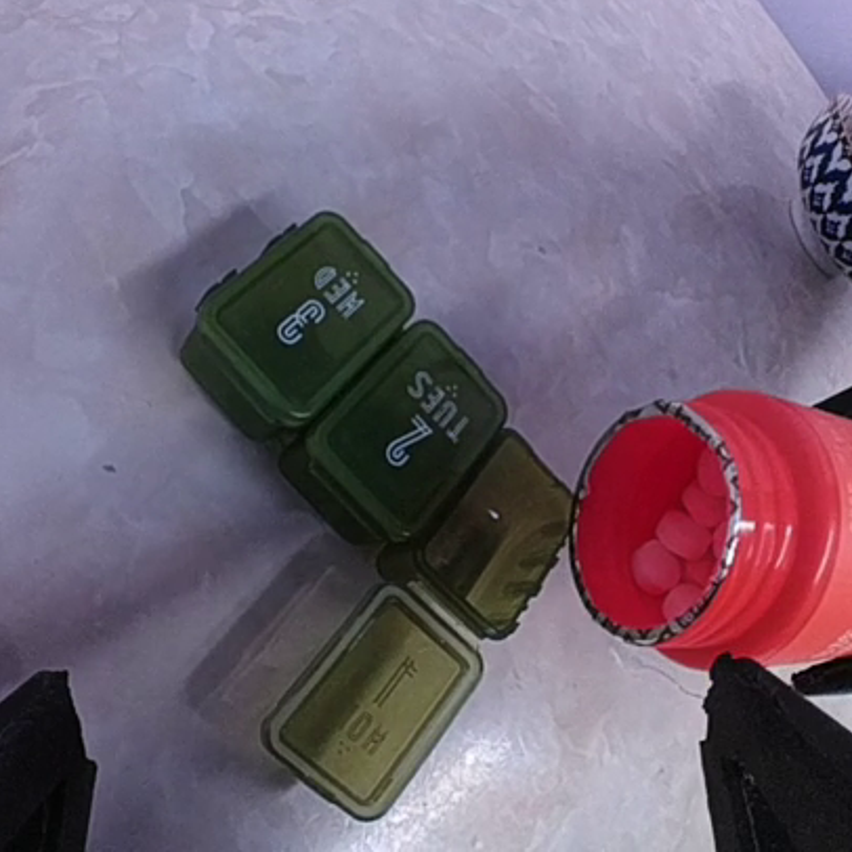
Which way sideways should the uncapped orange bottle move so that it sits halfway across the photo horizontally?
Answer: left
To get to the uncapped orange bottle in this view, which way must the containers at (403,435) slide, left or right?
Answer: right
